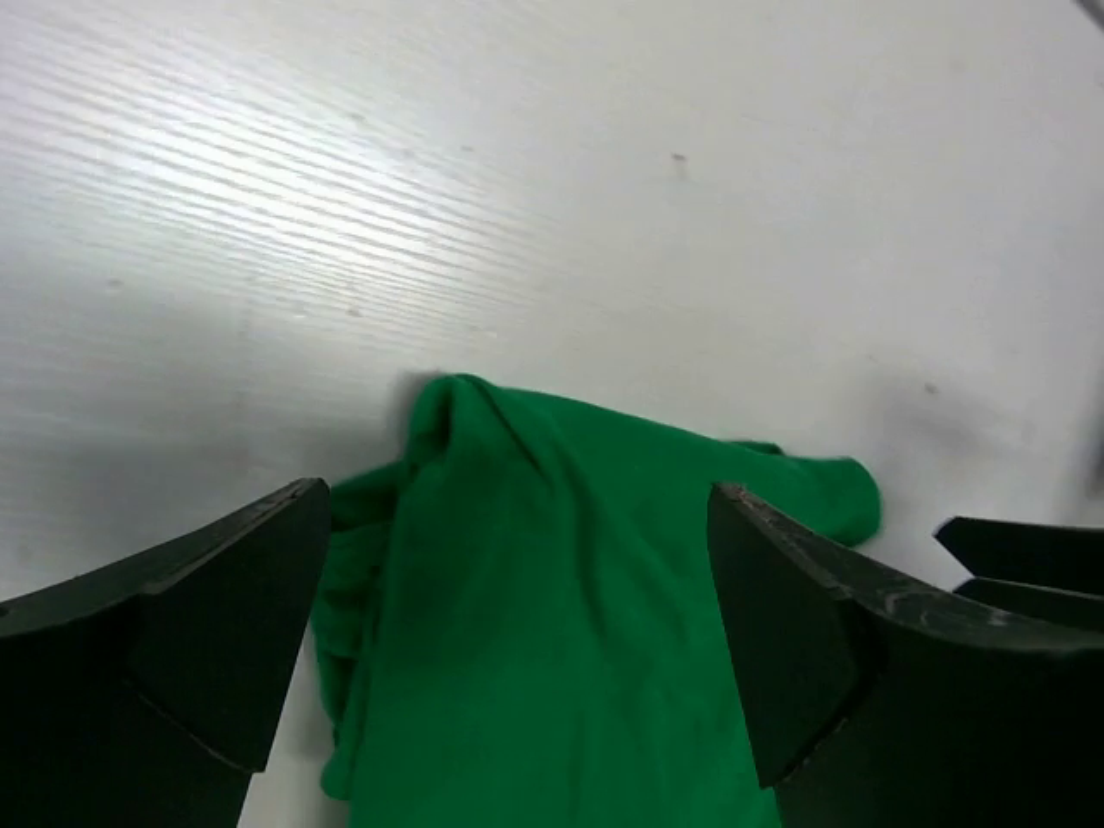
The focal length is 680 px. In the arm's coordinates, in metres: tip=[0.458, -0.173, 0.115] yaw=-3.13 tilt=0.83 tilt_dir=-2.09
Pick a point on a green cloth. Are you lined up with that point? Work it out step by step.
Green cloth: at (523, 654)
Spot straight below the gripper: (388, 421)
Error right in the picture: about 0.044 m
Error up in the picture: about -0.093 m
Picture right, in the arm's axes = (cos(yaw), sin(yaw)) = (cos(-3.13), sin(-3.13)) = (-1.000, -0.012)
Picture up, in the arm's axes = (-sin(yaw), cos(yaw)) = (0.012, -1.000)
Move = error right * picture right + error up * picture up = 0.044 * (-1.000, -0.012) + (-0.093) * (0.012, -1.000) = (-0.045, 0.092) m
Target = tip + move = (0.458, -0.173) + (-0.045, 0.092) = (0.413, -0.081) m
Length of the move = sqrt((-0.045)^2 + 0.092^2) = 0.102 m
Lined up (within 0.02 m)? 0.102 >= 0.02, so no
